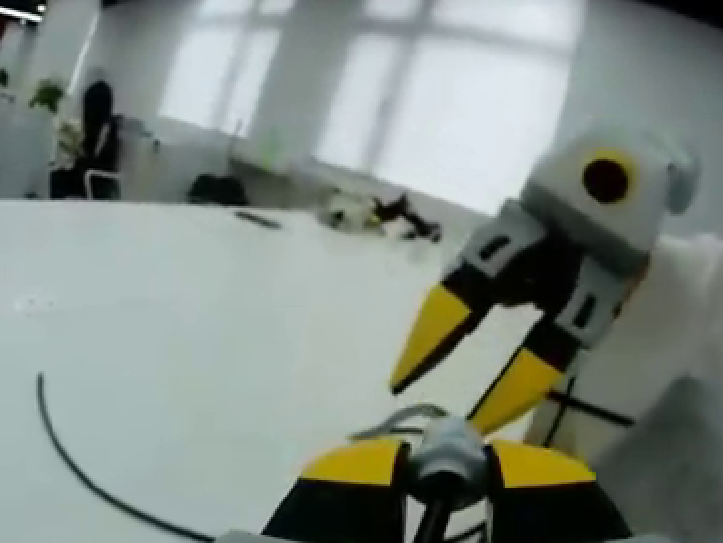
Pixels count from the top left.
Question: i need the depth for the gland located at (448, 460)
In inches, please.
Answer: About 4 in from the camera.

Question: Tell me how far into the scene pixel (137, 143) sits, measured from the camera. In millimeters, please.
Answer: It's roughly 2558 mm from the lens.

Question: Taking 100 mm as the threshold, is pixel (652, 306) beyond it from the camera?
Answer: yes

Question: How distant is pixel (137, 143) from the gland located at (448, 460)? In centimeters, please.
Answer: approx 309 cm

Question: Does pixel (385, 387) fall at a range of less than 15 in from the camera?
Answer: no

